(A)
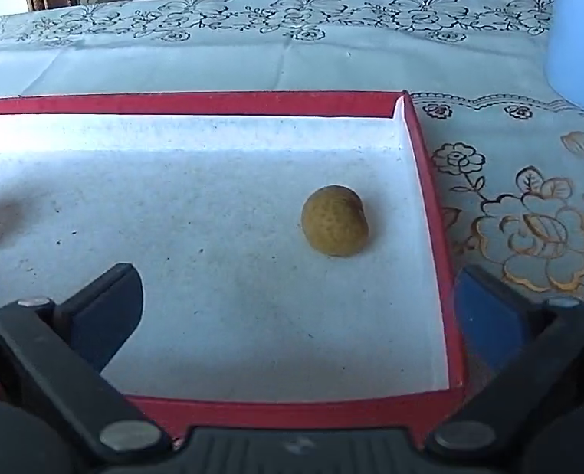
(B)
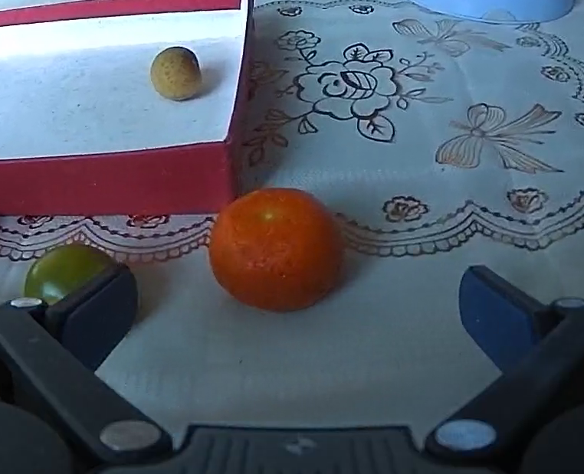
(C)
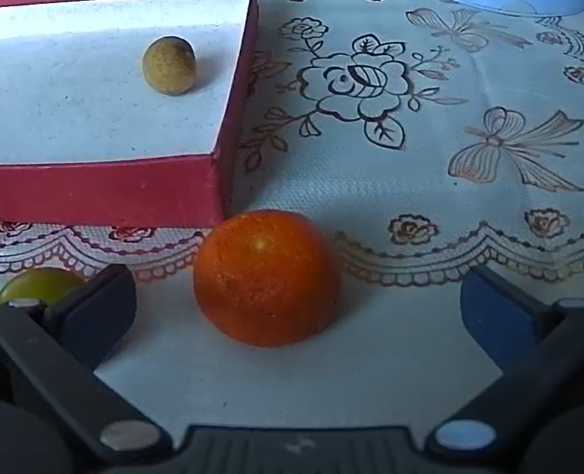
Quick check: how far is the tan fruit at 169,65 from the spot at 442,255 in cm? roughly 15.7 centimeters
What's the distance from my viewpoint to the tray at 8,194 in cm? Looks like 19.8 centimeters.
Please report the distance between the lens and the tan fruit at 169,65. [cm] 26.1 centimeters or so.
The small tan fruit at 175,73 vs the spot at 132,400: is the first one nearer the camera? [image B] No.
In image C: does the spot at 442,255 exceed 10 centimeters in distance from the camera Yes.
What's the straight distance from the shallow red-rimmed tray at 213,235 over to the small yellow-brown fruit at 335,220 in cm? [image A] ~6.1 centimeters
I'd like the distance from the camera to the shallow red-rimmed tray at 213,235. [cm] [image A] Close to 26.0 centimeters.
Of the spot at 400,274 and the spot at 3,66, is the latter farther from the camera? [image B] Yes.
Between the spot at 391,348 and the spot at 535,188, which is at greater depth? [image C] That's the spot at 535,188.
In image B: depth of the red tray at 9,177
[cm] It's about 21.2 centimeters away.
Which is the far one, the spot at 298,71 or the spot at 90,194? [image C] I think the spot at 298,71.
